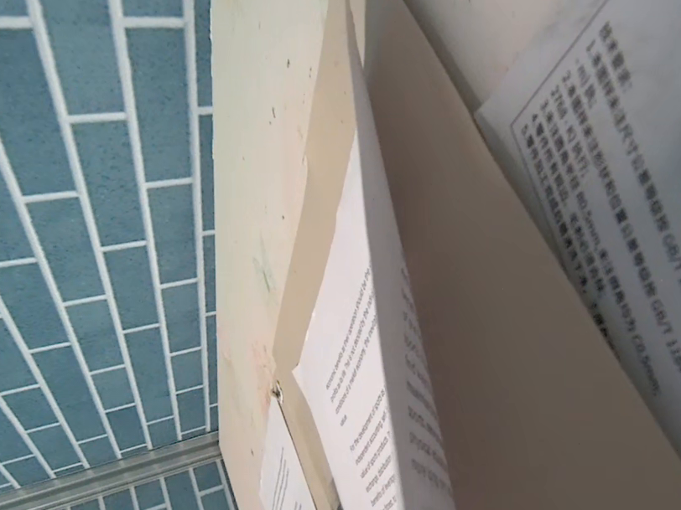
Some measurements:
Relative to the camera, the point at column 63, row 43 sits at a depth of 388 mm.
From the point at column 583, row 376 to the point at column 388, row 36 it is 104 mm.
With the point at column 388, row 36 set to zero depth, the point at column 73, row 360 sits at 449 mm.
